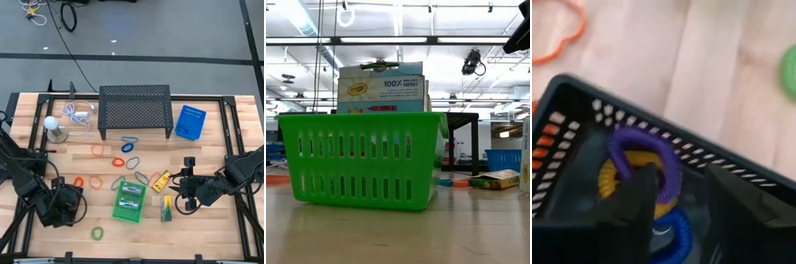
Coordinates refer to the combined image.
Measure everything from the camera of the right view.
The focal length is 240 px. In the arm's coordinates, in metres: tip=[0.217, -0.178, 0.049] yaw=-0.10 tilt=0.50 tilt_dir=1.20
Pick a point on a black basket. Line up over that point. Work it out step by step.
Black basket: at (679, 139)
Spot straight below the gripper: (670, 173)
Gap right in the picture ≈ 0.003 m
Gap up in the picture ≈ 0.018 m
Picture right, in the arm's axes = (cos(yaw), sin(yaw)) = (cos(-0.10), sin(-0.10)) = (0.995, -0.100)
Picture up, in the arm's axes = (-sin(yaw), cos(yaw)) = (0.100, 0.995)
Move = gap right × picture right + gap up × picture up = 0.003 × (0.995, -0.100) + 0.018 × (0.100, 0.995) = (0.005, 0.018) m
Goal = tip + move = (0.217, -0.178) + (0.005, 0.018) = (0.222, -0.160) m
Length of the move = √(0.005² + 0.018²) = 0.019 m
Lined up to begin with (within 0.02 m)? 0.019 < 0.02, so yes
